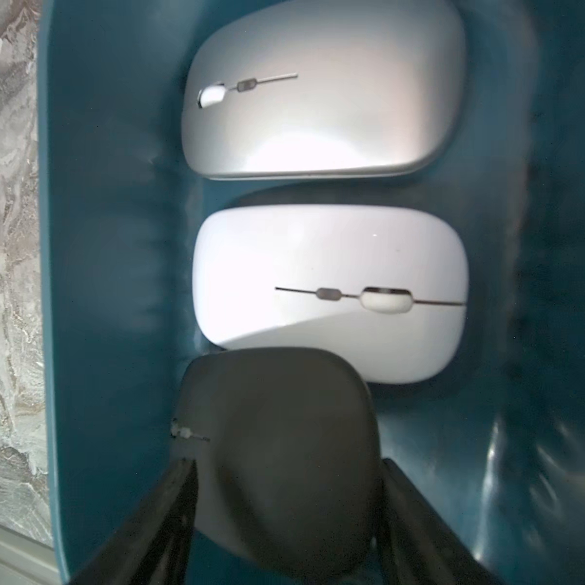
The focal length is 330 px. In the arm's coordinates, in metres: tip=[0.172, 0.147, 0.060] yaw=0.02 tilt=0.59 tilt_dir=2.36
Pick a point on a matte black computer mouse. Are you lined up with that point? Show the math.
Matte black computer mouse: at (281, 416)
Going straight down, the gripper lands at: (287, 474)
Gap right in the image ~ -0.002 m
Gap up in the image ~ 0.016 m
Image right, in the arm's axes = (cos(yaw), sin(yaw)) = (cos(0.02), sin(0.02)) = (1.000, 0.020)
Image up, in the arm's axes = (-sin(yaw), cos(yaw)) = (-0.020, 1.000)
Move = gap right * image right + gap up * image up = -0.002 * (1.000, 0.020) + 0.016 * (-0.020, 1.000) = (-0.002, 0.016) m
Goal = tip + move = (0.172, 0.147) + (-0.002, 0.016) = (0.170, 0.163) m
Length of the move = sqrt((-0.002)**2 + 0.016**2) = 0.016 m
Lined up (within 0.02 m)? 0.016 < 0.02, so yes
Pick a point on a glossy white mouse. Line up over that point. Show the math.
Glossy white mouse: at (332, 283)
Going straight down, the gripper lands at: (287, 474)
Gap right in the image ~ 0.006 m
Gap up in the image ~ 0.051 m
Image right, in the arm's axes = (cos(yaw), sin(yaw)) = (cos(0.02), sin(0.02)) = (1.000, 0.020)
Image up, in the arm's axes = (-sin(yaw), cos(yaw)) = (-0.020, 1.000)
Move = gap right * image right + gap up * image up = 0.006 * (1.000, 0.020) + 0.051 * (-0.020, 1.000) = (0.005, 0.051) m
Goal = tip + move = (0.172, 0.147) + (0.005, 0.051) = (0.177, 0.198) m
Length of the move = sqrt(0.005**2 + 0.051**2) = 0.051 m
Lined up before the move (within 0.02 m)? 0.051 >= 0.02, so no
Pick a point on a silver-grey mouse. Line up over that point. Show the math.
Silver-grey mouse: at (321, 96)
Going straight down, the gripper lands at: (287, 474)
Gap right in the image ~ 0.001 m
Gap up in the image ~ 0.110 m
Image right, in the arm's axes = (cos(yaw), sin(yaw)) = (cos(0.02), sin(0.02)) = (1.000, 0.020)
Image up, in the arm's axes = (-sin(yaw), cos(yaw)) = (-0.020, 1.000)
Move = gap right * image right + gap up * image up = 0.001 * (1.000, 0.020) + 0.110 * (-0.020, 1.000) = (-0.001, 0.110) m
Goal = tip + move = (0.172, 0.147) + (-0.001, 0.110) = (0.171, 0.257) m
Length of the move = sqrt((-0.001)**2 + 0.110**2) = 0.110 m
Lined up before the move (within 0.02 m)? 0.110 >= 0.02, so no
